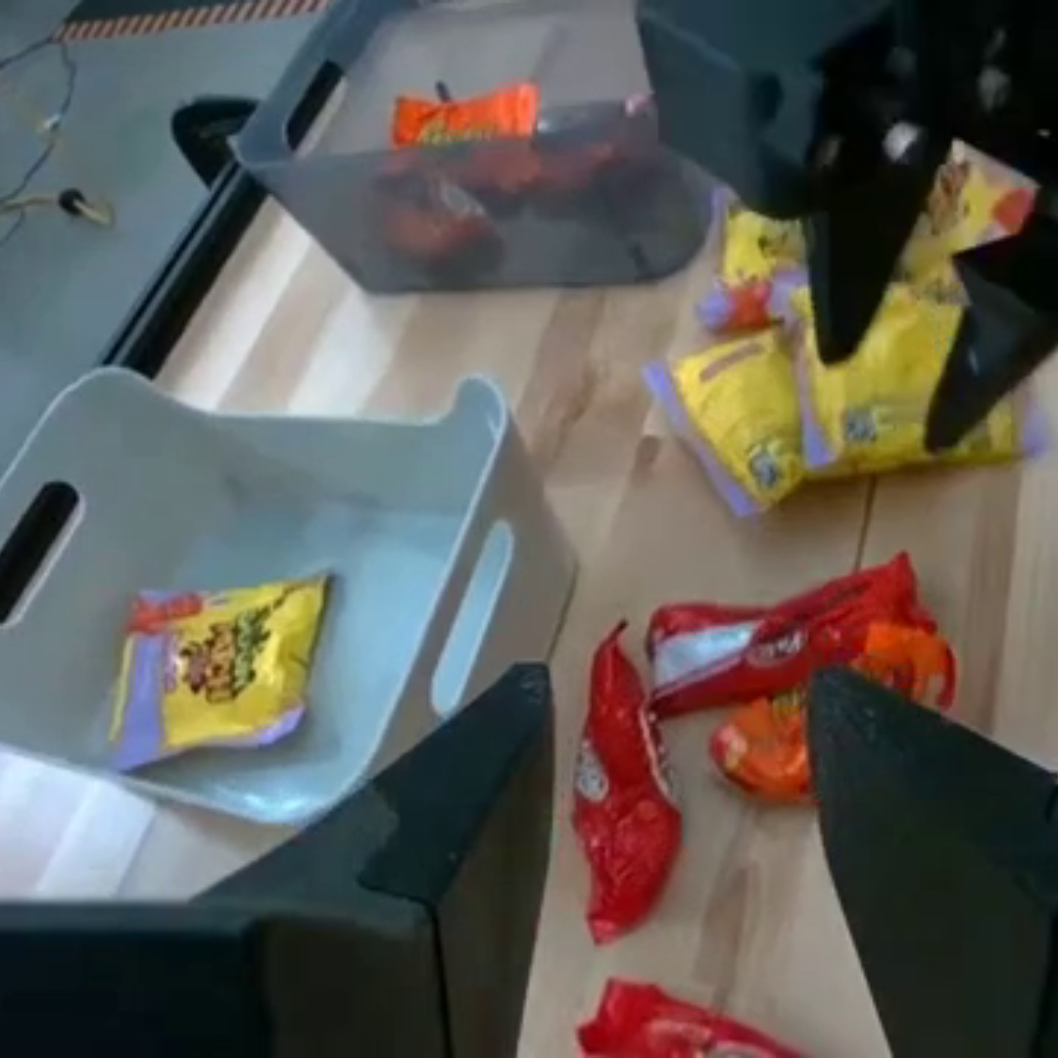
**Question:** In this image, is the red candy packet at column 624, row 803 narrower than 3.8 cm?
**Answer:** Yes.

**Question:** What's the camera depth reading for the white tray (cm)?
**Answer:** 39 cm.

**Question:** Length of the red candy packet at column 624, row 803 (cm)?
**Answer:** 8 cm.

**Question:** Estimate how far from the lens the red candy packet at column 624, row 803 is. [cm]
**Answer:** 27 cm.

